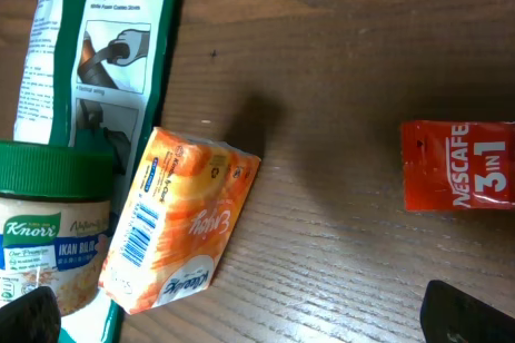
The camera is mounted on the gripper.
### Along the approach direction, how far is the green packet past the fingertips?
The green packet: 16.1 centimeters.

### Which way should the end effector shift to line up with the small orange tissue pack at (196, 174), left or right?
My answer: left.

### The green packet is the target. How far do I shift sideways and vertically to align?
Go 8.0 centimeters left and 6.8 centimeters up.

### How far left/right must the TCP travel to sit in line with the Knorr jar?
Looks like 9.0 centimeters left.

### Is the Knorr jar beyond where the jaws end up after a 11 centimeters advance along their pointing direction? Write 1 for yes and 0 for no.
0

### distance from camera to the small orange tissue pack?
Roughly 13.6 centimeters from the viewpoint.

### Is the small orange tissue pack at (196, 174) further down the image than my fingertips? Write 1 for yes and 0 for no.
0.

